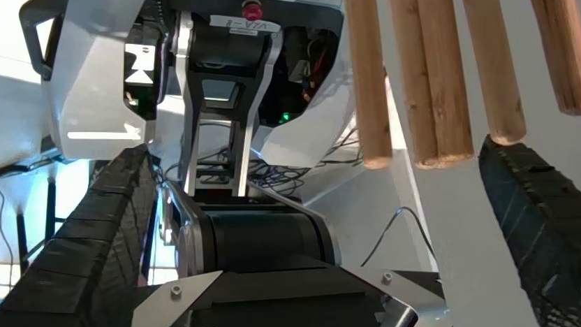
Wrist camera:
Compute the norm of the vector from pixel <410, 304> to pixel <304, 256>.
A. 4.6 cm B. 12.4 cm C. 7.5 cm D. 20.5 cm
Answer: B
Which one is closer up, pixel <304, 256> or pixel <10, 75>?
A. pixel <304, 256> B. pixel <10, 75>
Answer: A
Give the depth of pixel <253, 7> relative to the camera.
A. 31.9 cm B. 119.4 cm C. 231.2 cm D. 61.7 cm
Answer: D
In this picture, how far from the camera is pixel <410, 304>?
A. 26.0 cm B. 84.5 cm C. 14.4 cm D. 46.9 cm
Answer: D
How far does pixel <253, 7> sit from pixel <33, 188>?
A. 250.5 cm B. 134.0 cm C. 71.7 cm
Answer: B
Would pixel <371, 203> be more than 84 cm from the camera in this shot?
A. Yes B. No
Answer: A
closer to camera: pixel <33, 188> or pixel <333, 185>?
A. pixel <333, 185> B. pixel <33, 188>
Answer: B
